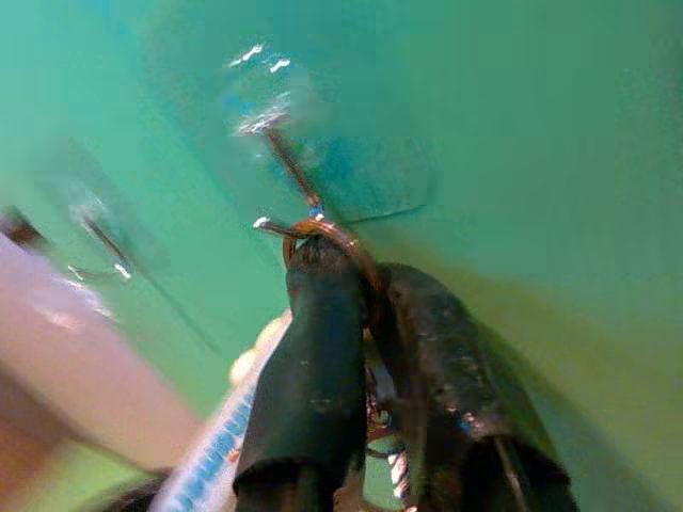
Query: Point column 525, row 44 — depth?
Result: 64 mm
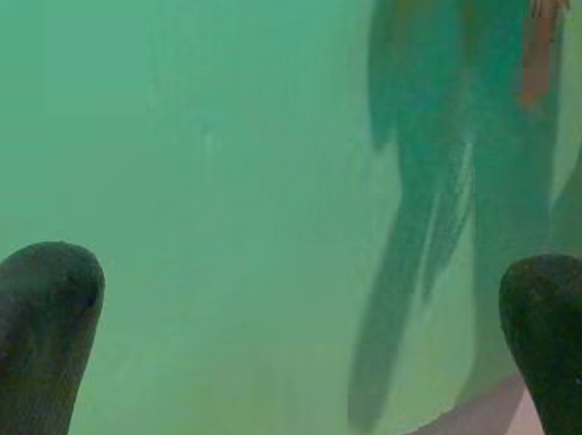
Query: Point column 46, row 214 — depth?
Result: 145 mm
